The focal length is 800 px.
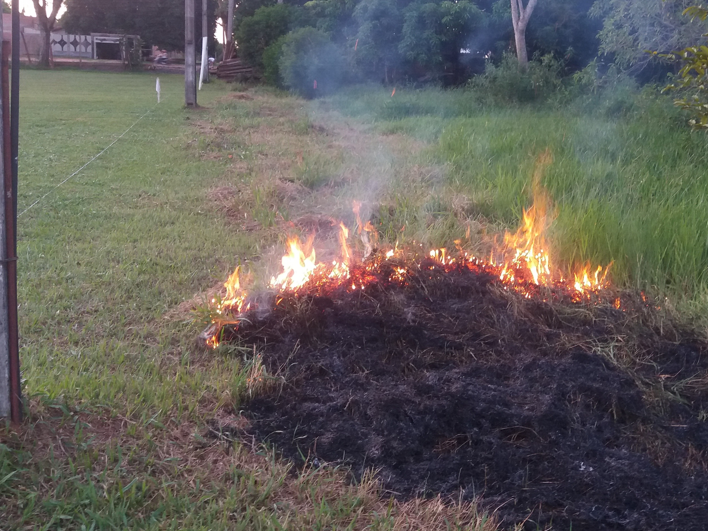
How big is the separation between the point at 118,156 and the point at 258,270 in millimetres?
6146

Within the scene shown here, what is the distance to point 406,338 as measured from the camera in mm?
4219

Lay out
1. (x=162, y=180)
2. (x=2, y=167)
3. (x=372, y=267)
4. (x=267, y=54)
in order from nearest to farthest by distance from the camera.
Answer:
(x=2, y=167)
(x=372, y=267)
(x=162, y=180)
(x=267, y=54)

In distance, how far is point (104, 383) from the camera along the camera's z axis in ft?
12.1

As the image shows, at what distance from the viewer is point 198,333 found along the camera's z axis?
434cm

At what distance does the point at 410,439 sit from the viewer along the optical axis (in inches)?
130

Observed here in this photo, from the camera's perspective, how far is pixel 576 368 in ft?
12.1

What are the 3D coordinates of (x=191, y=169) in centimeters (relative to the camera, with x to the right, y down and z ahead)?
(-194, -115, 965)

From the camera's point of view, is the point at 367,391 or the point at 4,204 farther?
the point at 367,391

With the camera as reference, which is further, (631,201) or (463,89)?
(463,89)

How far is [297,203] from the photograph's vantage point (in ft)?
25.2

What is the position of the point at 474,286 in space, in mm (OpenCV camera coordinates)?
(697, 123, 4561)

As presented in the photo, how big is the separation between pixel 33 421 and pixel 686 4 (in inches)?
445

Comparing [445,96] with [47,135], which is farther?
[445,96]

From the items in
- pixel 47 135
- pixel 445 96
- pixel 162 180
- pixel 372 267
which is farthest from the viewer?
pixel 445 96

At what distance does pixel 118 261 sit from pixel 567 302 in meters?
3.15

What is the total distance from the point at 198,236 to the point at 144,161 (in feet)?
13.3

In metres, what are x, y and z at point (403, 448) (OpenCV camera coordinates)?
(0.20, 0.74, 3.25)

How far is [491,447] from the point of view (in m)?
3.24

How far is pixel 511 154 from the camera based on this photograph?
9.12 m

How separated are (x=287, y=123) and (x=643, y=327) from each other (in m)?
11.0

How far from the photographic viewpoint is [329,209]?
287 inches

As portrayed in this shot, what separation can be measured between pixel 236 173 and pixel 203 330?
5.33 m
